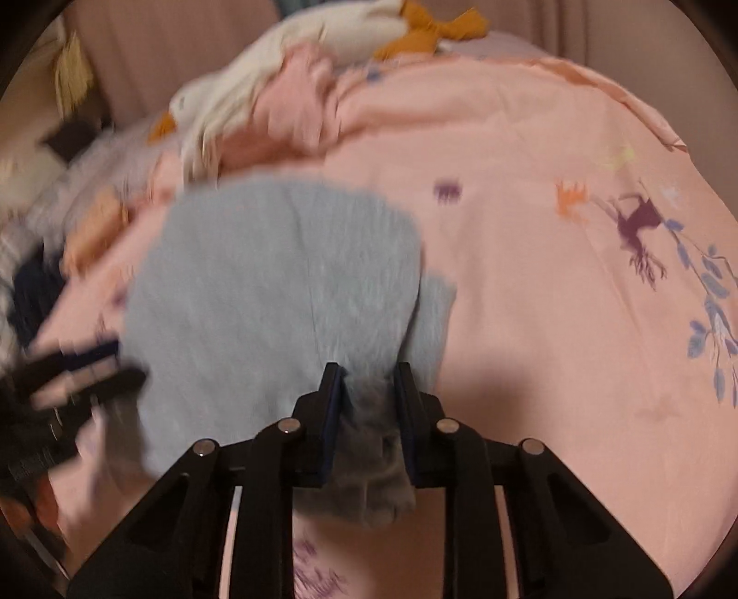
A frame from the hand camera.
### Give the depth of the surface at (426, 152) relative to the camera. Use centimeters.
~27.8 centimeters

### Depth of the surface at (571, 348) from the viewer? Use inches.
~5.3 inches

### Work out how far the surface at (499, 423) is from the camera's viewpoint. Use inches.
~4.8 inches

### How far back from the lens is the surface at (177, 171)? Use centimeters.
~37.9 centimeters

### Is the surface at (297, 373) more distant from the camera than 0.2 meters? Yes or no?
No

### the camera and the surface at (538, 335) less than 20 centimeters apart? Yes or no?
Yes

